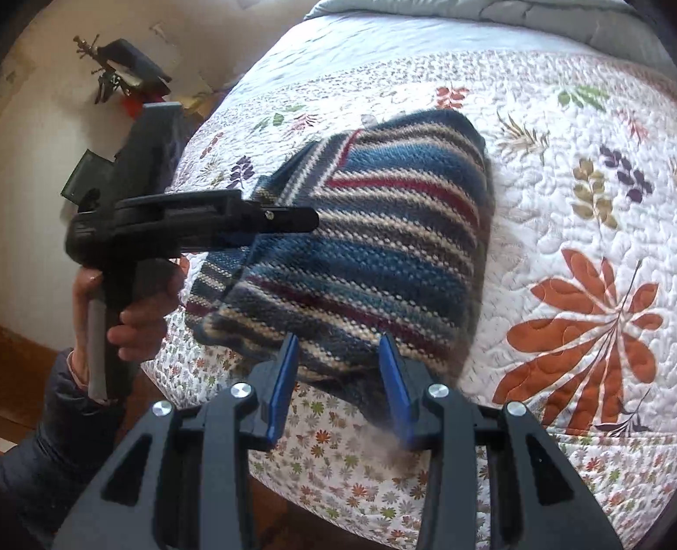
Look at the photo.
1. Find the distance between the sweater at (380, 234) and pixel (433, 334). Measure in centimeters. Digits only.
7.5
2. How far is pixel (394, 91) from pixel (161, 308) (centimeters)? Digits only.
47.5
3. Work out whether pixel (225, 410) or the sweater at (380, 234) is the more distant one.
sweater at (380, 234)
4. What is the distance between the camera and pixel (433, 334) (centimeters)? Digits only.
15.5
5. Find the distance between pixel (406, 300) and the camera. Measure in centimeters. Digits only.
16.0
6. What's the camera depth reading for pixel (454, 238) (centimeters)? Digits only.
16.6
7. In three-dimensional space, how far apart are pixel (225, 410) and pixel (454, 238) (centimeters)? Digits only.
16.3
